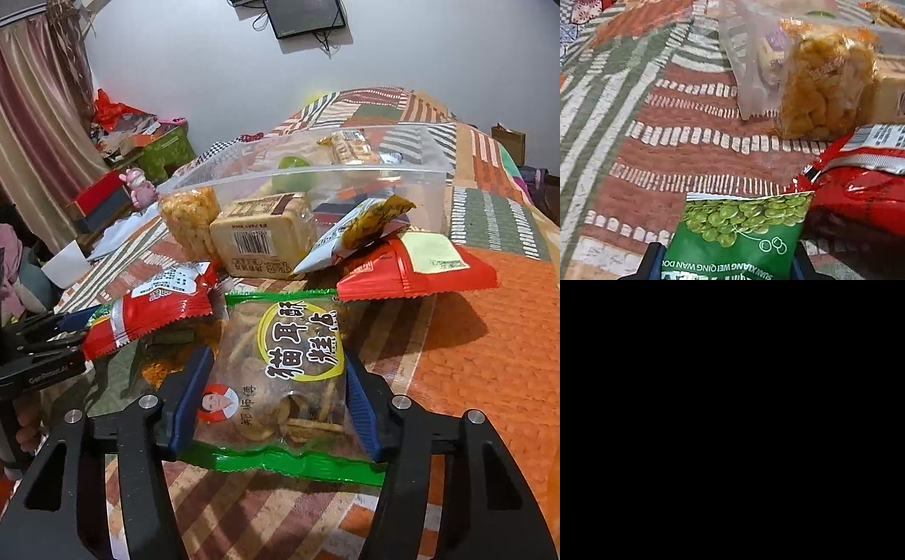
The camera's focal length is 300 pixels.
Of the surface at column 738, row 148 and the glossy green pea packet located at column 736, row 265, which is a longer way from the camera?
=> the surface at column 738, row 148
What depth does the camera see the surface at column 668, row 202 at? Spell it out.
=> fifteen centimetres
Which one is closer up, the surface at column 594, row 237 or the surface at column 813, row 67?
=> the surface at column 594, row 237
